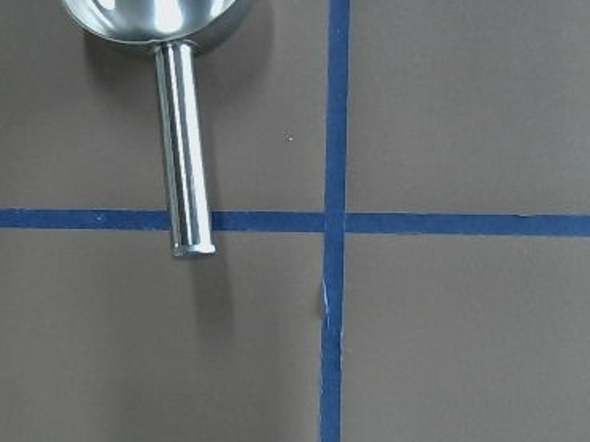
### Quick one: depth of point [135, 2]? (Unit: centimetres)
I'd say 34.5 cm.

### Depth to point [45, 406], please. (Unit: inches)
Roughly 14.4 in.

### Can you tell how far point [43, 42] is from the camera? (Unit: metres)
Around 0.378 m.

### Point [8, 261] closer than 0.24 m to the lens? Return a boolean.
False

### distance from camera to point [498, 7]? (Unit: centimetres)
Close to 35.9 cm.

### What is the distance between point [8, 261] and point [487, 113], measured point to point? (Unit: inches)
Roughly 9.8 in in a straight line.

